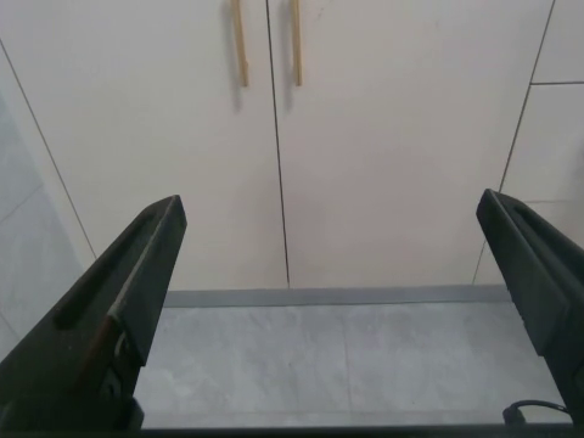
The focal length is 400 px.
Is it the case that the double doors at (x=269, y=123) is closer to the camera than the grey floor at (x=318, y=365)?
Yep.
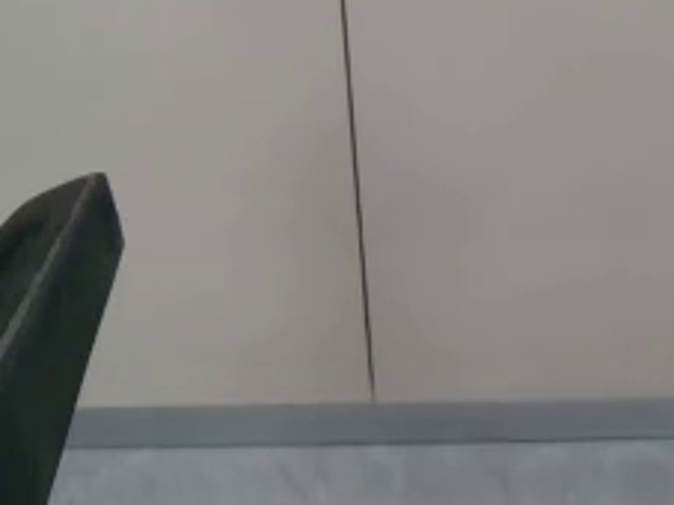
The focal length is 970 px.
Is it the case that point (x=265, y=346) is closer to the camera than the cabinet doors at (x=325, y=25)?
Nope.
